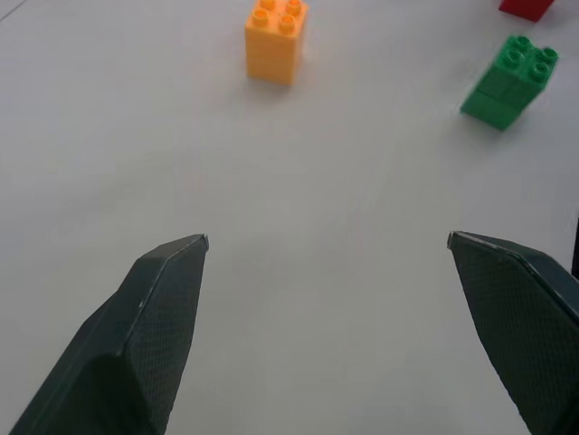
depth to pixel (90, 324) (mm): 60
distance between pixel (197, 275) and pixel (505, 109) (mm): 204
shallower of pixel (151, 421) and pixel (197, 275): pixel (151, 421)
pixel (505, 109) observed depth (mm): 206
